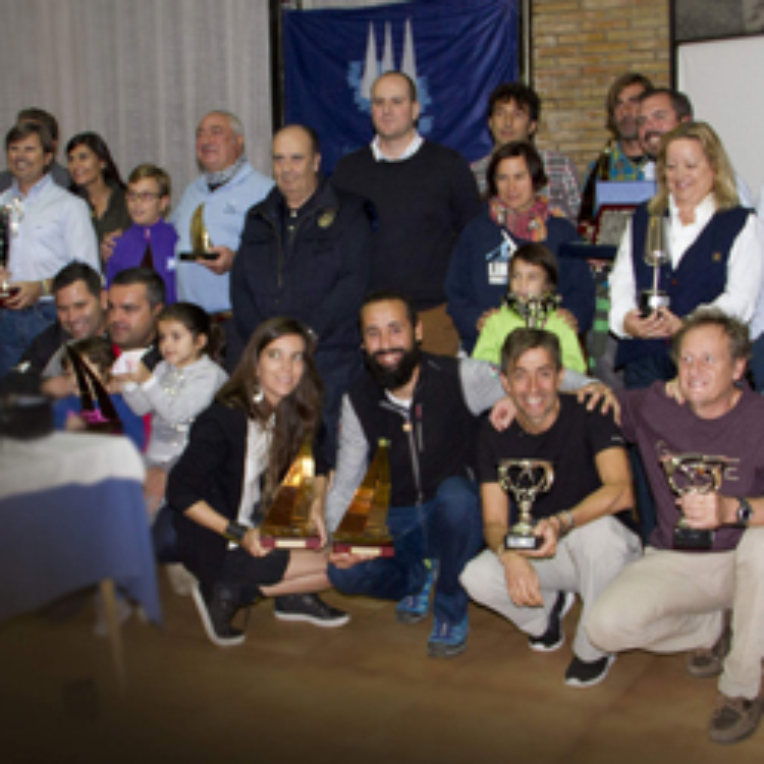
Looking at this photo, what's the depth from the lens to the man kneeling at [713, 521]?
Approximately 3567 millimetres.
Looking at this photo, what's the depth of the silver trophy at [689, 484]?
Approximately 3692 millimetres.
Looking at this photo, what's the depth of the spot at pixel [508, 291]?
Approximately 4901 millimetres.
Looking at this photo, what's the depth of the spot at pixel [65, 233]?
Approximately 1827 millimetres.
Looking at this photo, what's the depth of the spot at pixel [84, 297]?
Approximately 1823 millimetres.
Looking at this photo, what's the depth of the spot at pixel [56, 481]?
Approximately 1749 millimetres.
